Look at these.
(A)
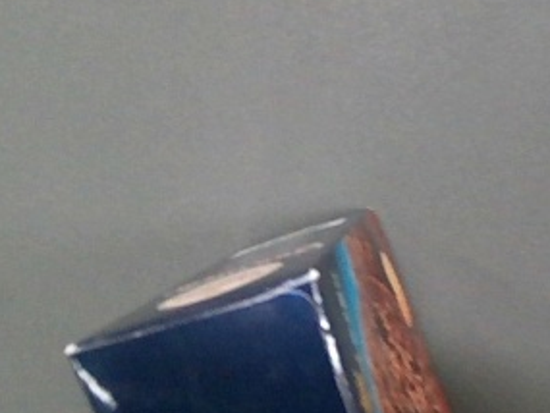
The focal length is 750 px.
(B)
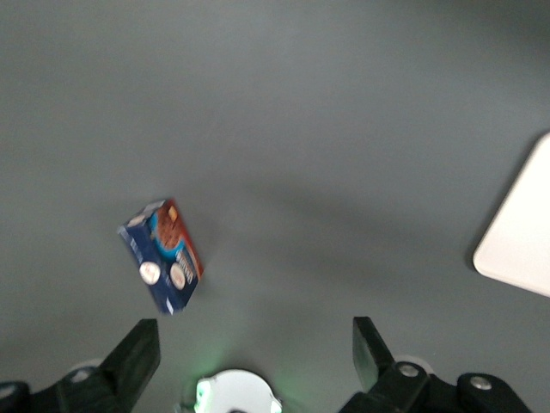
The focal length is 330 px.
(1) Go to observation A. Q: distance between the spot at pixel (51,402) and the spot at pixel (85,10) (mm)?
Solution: 115
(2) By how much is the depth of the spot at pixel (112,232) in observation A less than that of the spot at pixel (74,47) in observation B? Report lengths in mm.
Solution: 279
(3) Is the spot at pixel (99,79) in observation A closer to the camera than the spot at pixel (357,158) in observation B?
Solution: Yep
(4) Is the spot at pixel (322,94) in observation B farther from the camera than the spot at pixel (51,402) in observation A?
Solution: Yep
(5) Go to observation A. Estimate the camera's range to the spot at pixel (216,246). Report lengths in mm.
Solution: 218
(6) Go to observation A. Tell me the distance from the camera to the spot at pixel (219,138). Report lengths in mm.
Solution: 213
